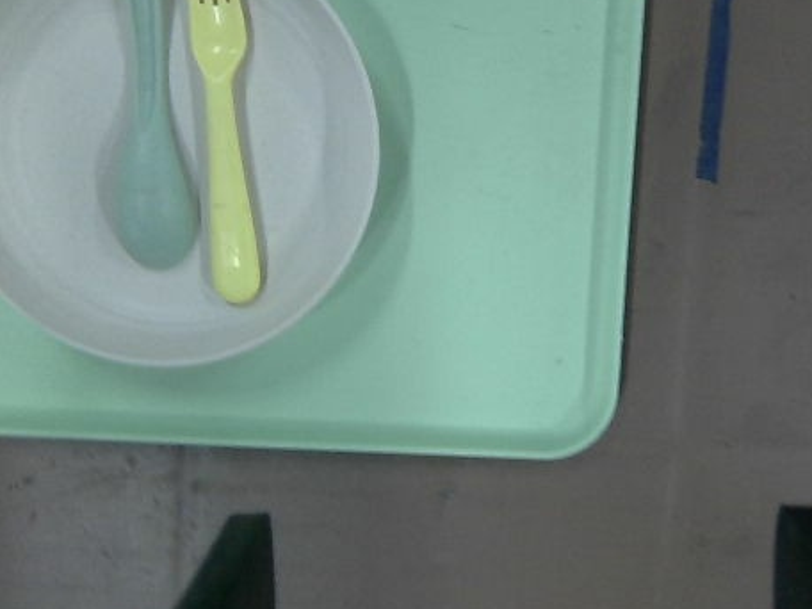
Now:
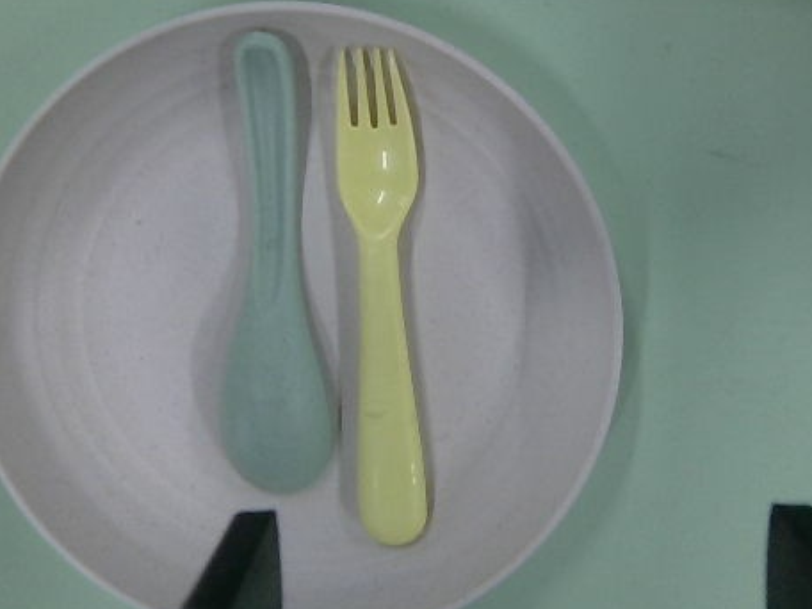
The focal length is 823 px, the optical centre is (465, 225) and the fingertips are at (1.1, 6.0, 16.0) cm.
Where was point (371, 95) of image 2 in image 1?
out of view
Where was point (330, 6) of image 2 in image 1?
out of view
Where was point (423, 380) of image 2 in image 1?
[257, 186]
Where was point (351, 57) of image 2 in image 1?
out of view
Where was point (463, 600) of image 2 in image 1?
[277, 328]
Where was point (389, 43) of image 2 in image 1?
out of view
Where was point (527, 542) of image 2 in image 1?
[320, 286]
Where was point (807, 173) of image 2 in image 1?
[521, 40]
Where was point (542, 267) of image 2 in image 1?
[335, 104]
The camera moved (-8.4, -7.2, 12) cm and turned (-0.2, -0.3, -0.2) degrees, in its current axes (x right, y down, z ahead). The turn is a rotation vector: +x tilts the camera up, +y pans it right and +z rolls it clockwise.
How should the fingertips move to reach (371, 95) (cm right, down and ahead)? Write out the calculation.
In image 1: out of view, so can't triangulate
Estimated depth ≈ 25.5 cm
Right of the camera = (x − centre x) × depth / focal length = (371 − 465) × 25.5 / 823 = -2.9 cm
Down from the camera = (y − centre y) × depth / focal length = (95 − 225) × 25.5 / 823 = -4.0 cm
Offset = (right, down, depth) − fingertips = (-2.9, -4.0, 25.5) − (1.1, 6.0, 16.0) = (-4.0, -10.0, 9.5) cm
Is that point where the fingertips would close? no
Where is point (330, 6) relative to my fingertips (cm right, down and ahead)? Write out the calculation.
In image 1: out of view, so can't triangulate
Estimated depth ≈ 23.7 cm
Right of the camera = (x − centre x) × depth / focal length = (330 − 465) × 23.7 / 823 = -3.9 cm
Down from the camera = (y − centre y) × depth / focal length = (6 − 225) × 23.7 / 823 = -6.3 cm
Offset = (right, down, depth) − fingertips = (-3.9, -6.3, 23.7) − (1.1, 6.0, 16.0) = (-5.0, -12.3, 7.7) cm
Is that point where the fingertips would close? no
